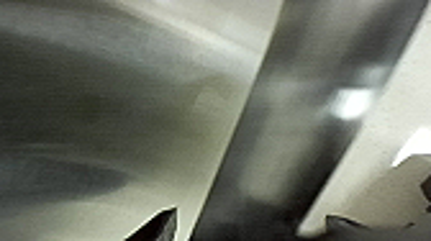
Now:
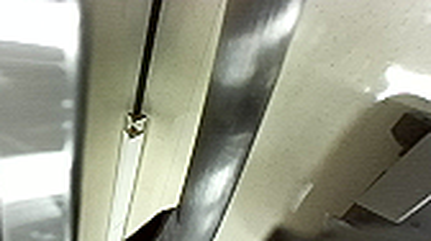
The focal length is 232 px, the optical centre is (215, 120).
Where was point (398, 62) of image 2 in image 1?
[428, 127]
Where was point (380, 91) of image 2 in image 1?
[407, 148]
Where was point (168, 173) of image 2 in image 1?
[184, 182]
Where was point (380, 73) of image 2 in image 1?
[410, 133]
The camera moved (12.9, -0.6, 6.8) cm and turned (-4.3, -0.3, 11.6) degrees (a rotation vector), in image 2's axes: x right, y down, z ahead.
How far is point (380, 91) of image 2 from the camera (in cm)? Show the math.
In image 1: (407, 148)
Lens distortion: small
With the camera's turn undone = (407, 148) rotated by (4.3, 0.3, -11.6) degrees = (409, 91)
Parallax in x = 409 − 380 = 29 px
Pixels from centre = 409 − 215 = 194 px
Depth = (focal length × move right − pixels from centre × move ahead) ÷ parallax = (232 × 12.9 − 194 × 6.8) ÷ 29 = (2992.8 − 1319.2) ÷ 29 = 1673.6 ÷ 29 = 57.7 cm
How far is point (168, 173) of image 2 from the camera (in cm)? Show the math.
In image 1: (184, 182)
Lens distortion: small
With the camera's turn undone = (184, 182) rotated by (4.3, 0.3, -11.6) degrees = (197, 168)
Parallax in x = 197 − 168 = 29 px
Pixels from centre = 197 − 215 = -18 px
Depth = (focal length × move right − pixels from centre × move ahead) ÷ parallax = (232 × 12.9 − (-18) × 6.8) ÷ 29 = (2992.8 − (-122.4)) ÷ 29 = 3115.2 ÷ 29 = 107.4 cm
